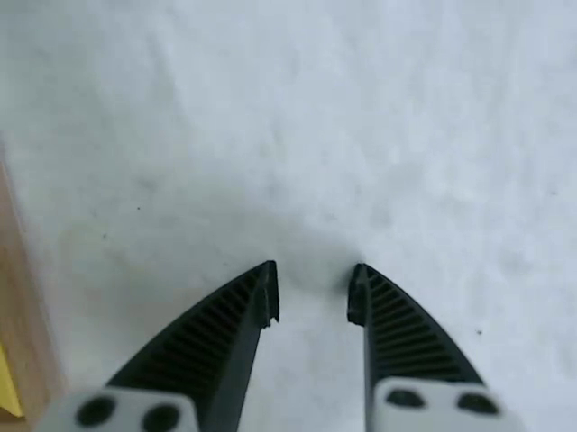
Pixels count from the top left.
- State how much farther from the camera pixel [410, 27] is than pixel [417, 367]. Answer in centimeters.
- 3.8 cm
